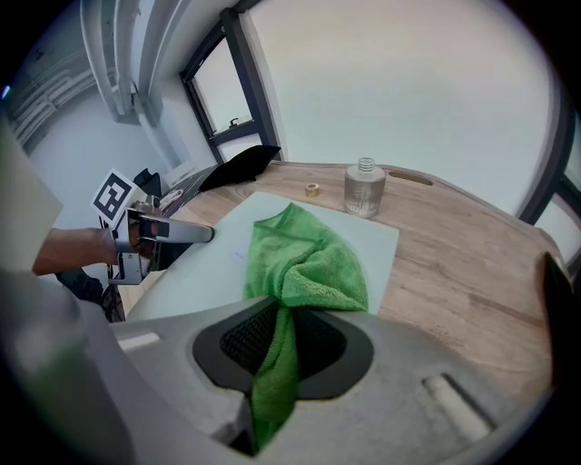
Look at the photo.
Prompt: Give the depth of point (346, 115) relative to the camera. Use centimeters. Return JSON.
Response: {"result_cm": 55.0}

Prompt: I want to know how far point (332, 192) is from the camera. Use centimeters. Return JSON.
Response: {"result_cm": 29.9}

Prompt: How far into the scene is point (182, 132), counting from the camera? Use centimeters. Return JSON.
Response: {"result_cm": 100.6}

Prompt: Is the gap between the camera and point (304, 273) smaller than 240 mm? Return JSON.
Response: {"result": true}

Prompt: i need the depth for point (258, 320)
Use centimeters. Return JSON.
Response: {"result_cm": 7.5}

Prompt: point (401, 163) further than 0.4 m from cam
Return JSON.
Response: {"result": true}

